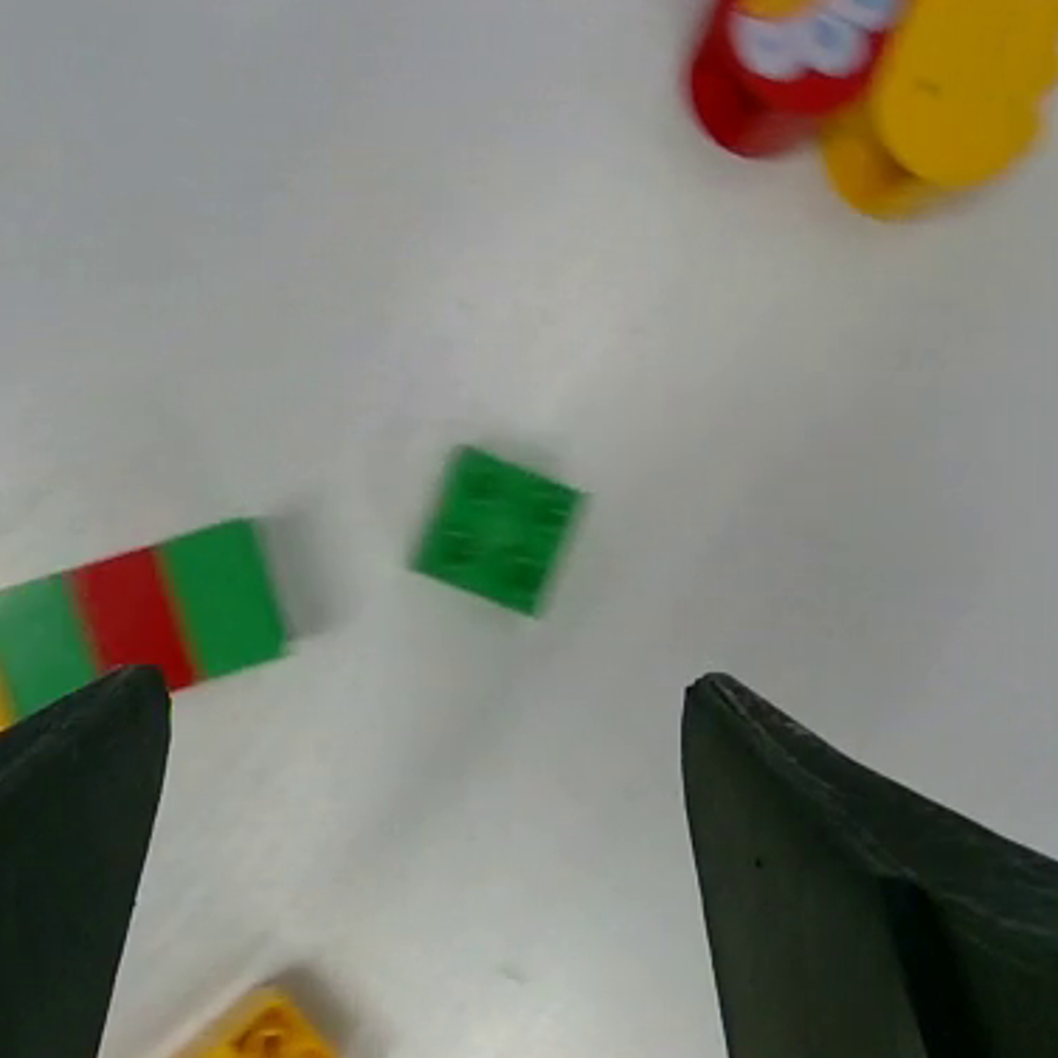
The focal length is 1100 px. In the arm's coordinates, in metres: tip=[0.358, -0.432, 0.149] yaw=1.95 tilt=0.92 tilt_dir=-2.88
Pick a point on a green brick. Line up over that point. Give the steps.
Green brick: at (499, 527)
Going straight down, the gripper lands at: (360, 653)
Error right in the picture ~ 0.030 m
Error up in the picture ~ 0.030 m
Picture right, in the arm's axes = (cos(yaw), sin(yaw)) = (cos(1.95), sin(1.95)) = (-0.370, 0.929)
Picture up, in the arm's axes = (-sin(yaw), cos(yaw)) = (-0.929, -0.370)
Move = error right * picture right + error up * picture up = 0.030 * (-0.370, 0.929) + 0.030 * (-0.929, -0.370) = (-0.039, 0.017) m
New position = tip + move = (0.358, -0.432) + (-0.039, 0.017) = (0.319, -0.415) m
Distance to move = sqrt((-0.039)**2 + 0.017**2) = 0.043 m
Lined up to begin with (within 0.02 m)? 0.043 >= 0.02, so no
